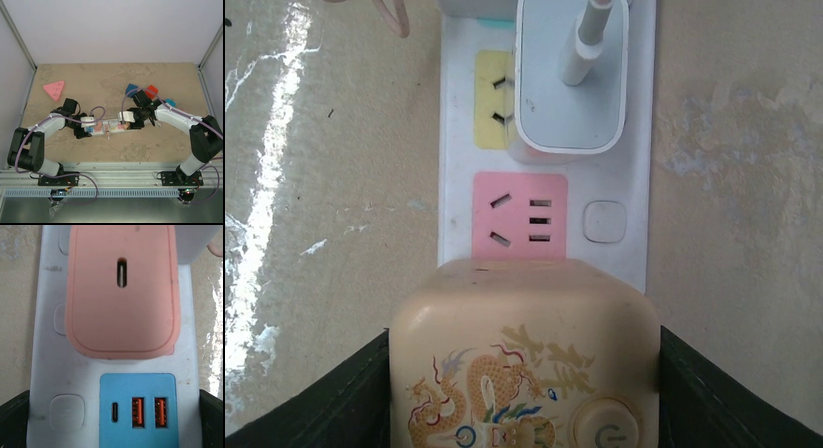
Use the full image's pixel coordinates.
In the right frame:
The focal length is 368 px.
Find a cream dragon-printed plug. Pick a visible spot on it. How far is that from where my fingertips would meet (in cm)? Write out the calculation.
Where the fingertips would meet: pixel (526, 349), depth ≈ 9.6 cm
Cream dragon-printed plug: pixel (524, 383), depth ≈ 7.5 cm
Forward = object depth − fingertip depth = 7.5 − 9.6 = -2.1 cm
Right of the fingertips ≈ -0.1 cm
Down from the fingertips ≈ 0.0 cm
Total distance = √(forward² + right² + down²) = √((-2.1)² + (-0.1)² + 0.0²) = 2.1 cm
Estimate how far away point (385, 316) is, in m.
0.157
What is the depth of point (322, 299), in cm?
15.2
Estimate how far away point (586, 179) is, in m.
0.175
